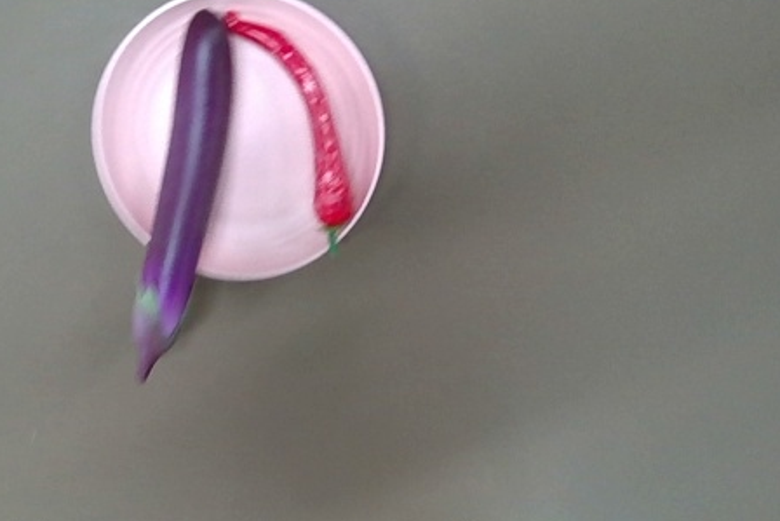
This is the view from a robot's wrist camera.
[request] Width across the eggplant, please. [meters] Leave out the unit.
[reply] 0.036
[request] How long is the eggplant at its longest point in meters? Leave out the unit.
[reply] 0.247
